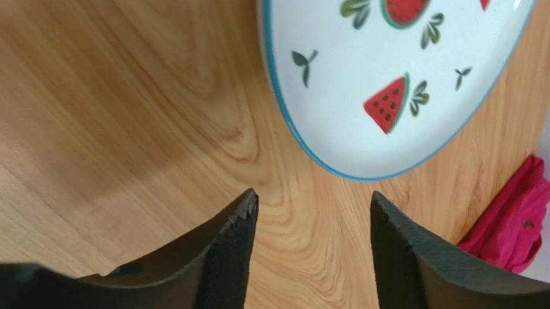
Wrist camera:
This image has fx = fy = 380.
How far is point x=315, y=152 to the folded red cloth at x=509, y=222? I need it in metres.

0.339m

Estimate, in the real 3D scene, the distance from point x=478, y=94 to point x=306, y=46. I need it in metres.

0.156m

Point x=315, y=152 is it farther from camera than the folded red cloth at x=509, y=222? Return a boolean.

False

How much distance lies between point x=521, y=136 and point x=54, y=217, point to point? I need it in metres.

0.420m

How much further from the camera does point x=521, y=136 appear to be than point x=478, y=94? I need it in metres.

0.133m

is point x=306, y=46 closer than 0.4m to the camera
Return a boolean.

True

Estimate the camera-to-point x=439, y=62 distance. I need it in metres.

0.216m

